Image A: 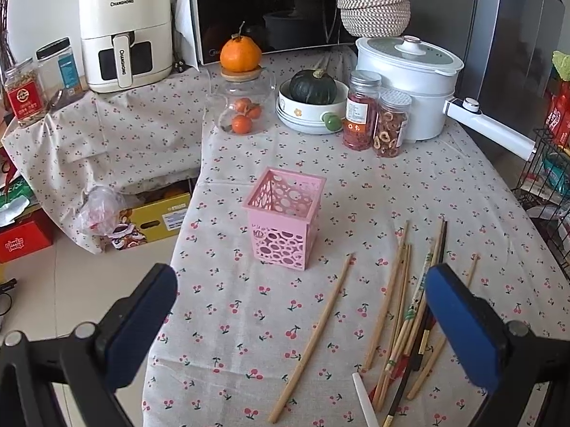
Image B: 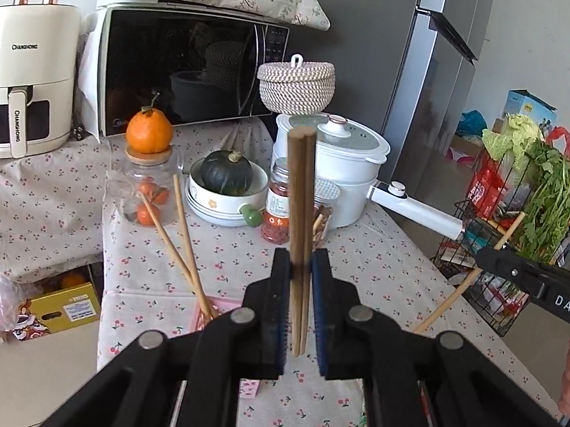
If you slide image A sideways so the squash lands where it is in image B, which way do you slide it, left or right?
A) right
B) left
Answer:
B) left
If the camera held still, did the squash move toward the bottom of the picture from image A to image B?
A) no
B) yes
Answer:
B) yes
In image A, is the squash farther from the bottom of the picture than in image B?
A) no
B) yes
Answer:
B) yes
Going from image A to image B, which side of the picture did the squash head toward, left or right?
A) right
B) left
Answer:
B) left
